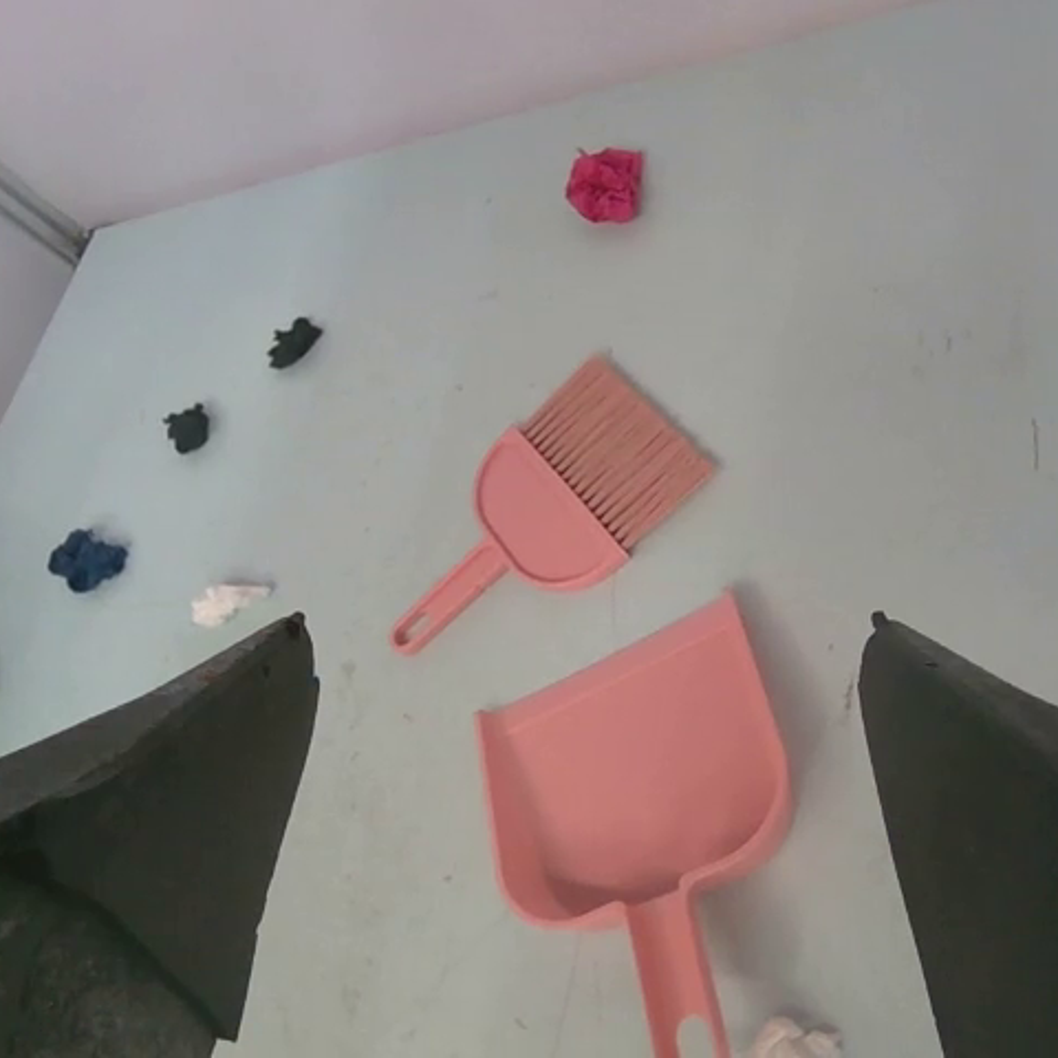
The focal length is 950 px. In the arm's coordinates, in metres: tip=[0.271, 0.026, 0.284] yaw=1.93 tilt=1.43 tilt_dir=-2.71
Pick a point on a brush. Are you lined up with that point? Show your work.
Brush: at (580, 497)
Spot straight below the gripper: (906, 896)
Error right in the picture ~ -0.137 m
Error up in the picture ~ 0.213 m
Picture right, in the arm's axes = (cos(yaw), sin(yaw)) = (cos(1.93), sin(1.93)) = (-0.352, 0.936)
Picture up, in the arm's axes = (-sin(yaw), cos(yaw)) = (-0.936, -0.352)
Move = error right * picture right + error up * picture up = -0.137 * (-0.352, 0.936) + 0.213 * (-0.936, -0.352) = (-0.151, -0.203) m
Target = tip + move = (0.271, 0.026) + (-0.151, -0.203) = (0.120, -0.177) m
Distance to move = sqrt((-0.151)**2 + (-0.203)**2) = 0.253 m
Lined up (within 0.02 m)? 0.253 >= 0.02, so no
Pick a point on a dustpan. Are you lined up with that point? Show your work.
Dustpan: at (635, 761)
Spot straight below the gripper: (906, 896)
Error right in the picture ~ -0.111 m
Error up in the picture ~ 0.066 m
Picture right, in the arm's axes = (cos(yaw), sin(yaw)) = (cos(1.93), sin(1.93)) = (-0.352, 0.936)
Picture up, in the arm's axes = (-sin(yaw), cos(yaw)) = (-0.936, -0.352)
Move = error right * picture right + error up * picture up = -0.111 * (-0.352, 0.936) + 0.066 * (-0.936, -0.352) = (-0.023, -0.127) m
Target = tip + move = (0.271, 0.026) + (-0.023, -0.127) = (0.248, -0.101) m
Distance to move = sqrt((-0.023)**2 + (-0.127)**2) = 0.129 m
Lined up (within 0.02 m)? 0.129 >= 0.02, so no
